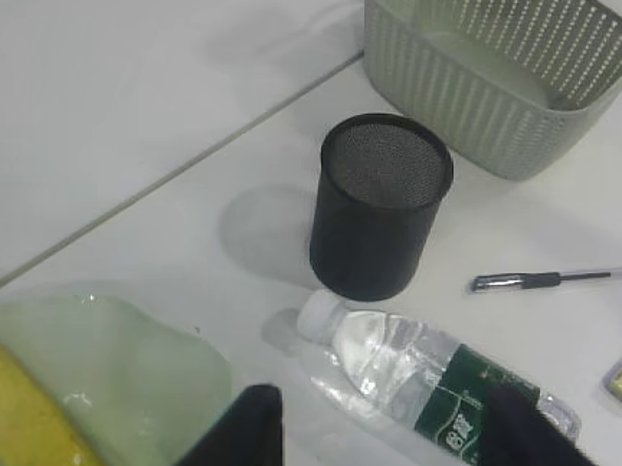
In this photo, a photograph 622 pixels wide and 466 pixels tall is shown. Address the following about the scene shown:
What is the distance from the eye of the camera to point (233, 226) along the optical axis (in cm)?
52.0

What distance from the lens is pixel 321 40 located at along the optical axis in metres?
0.655

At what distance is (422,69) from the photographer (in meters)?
0.543

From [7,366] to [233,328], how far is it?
0.135m

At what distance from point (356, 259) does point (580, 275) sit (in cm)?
18.3

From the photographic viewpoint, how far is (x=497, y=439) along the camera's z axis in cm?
10.0

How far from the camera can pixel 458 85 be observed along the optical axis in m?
0.522

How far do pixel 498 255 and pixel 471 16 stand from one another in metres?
0.254

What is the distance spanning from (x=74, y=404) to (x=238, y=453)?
0.353 metres

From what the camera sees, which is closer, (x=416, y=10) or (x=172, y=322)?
(x=172, y=322)

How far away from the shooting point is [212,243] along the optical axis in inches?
20.02

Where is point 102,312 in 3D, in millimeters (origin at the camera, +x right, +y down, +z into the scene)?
(-117, 45, 412)

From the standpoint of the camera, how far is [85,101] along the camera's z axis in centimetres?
58.0

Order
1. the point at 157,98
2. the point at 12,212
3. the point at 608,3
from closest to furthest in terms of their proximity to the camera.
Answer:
the point at 12,212, the point at 157,98, the point at 608,3

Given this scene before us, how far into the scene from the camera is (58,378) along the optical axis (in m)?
0.412

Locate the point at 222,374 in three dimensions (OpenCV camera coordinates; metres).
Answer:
(-0.050, 0.081, 0.411)

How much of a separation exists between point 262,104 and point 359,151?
0.175m

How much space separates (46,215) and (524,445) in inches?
18.59

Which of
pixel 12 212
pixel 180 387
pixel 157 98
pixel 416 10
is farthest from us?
pixel 416 10

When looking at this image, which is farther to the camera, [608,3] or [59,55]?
[608,3]

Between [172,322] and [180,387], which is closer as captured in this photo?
[180,387]

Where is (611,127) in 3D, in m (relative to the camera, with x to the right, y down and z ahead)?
(0.269, -0.095, 0.621)

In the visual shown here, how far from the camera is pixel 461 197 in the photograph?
0.556 m
